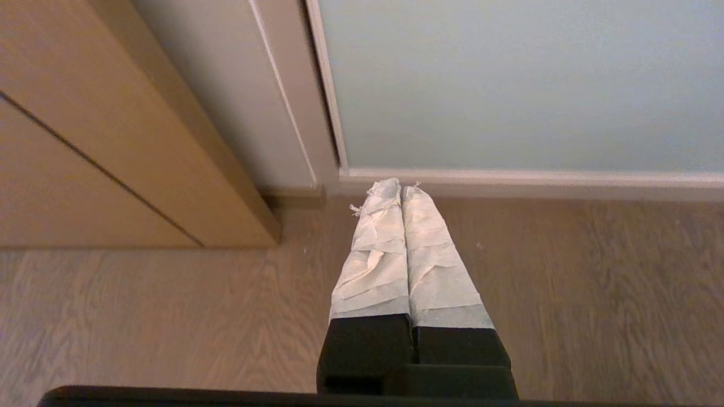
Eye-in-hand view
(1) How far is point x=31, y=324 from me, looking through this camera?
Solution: around 68.7 centimeters
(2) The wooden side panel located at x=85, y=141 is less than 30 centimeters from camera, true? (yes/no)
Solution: no
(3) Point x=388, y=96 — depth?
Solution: around 53.7 centimeters
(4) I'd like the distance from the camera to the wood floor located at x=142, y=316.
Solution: around 68.5 centimeters
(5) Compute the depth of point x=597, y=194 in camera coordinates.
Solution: around 74.4 centimeters
